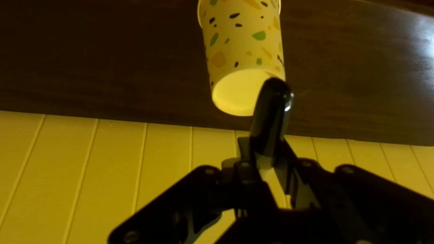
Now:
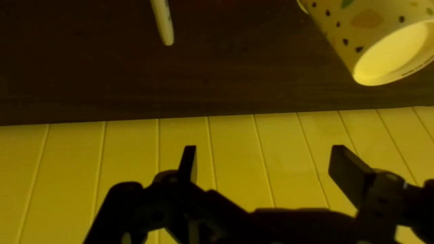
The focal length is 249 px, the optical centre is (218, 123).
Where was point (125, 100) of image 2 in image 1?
[57, 96]
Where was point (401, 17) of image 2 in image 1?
[236, 63]
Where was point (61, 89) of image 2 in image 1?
out of view
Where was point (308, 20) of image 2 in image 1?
hidden
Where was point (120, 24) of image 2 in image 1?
[41, 28]
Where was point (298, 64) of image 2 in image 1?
hidden
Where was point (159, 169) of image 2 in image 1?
[86, 165]
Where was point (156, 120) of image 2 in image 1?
[96, 120]
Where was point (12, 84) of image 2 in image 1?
out of view
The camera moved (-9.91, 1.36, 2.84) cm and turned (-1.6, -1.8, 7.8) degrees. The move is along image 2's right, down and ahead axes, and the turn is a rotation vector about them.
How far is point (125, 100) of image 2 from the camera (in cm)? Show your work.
In image 1: (57, 96)
Lens distortion: small
Corrected for the turn = (57, 96) rotated by (1.6, 1.8, -7.8) degrees = (65, 111)
Disparity in x = 65 - 125 = -60 px
Pixels from centre = 65 - 218 = -153 px
Depth = (focal length × move right - pixels from centre × move ahead) / disparity = (249 × (-9.91) - (-153) × 2.84) / (-60) = (-2467.59 - (-434.52)) / (-60) = -2033.07 / (-60) = 33.9 cm
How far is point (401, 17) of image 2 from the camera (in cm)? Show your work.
In image 1: (236, 63)
Lens distortion: small
Corrected for the turn = (236, 63) rotated by (1.6, 1.8, -7.8) degrees = (235, 53)
Disparity in x = 235 - 401 = -166 px
Pixels from centre = 235 - 218 = 17 px
Depth = (focal length × move right - pixels from centre × move ahead) / disparity = (249 × (-9.91) - 17 × 2.84) / (-166) = (-2467.59 - 48.28) / (-166) = -2515.87 / (-166) = 15.2 cm
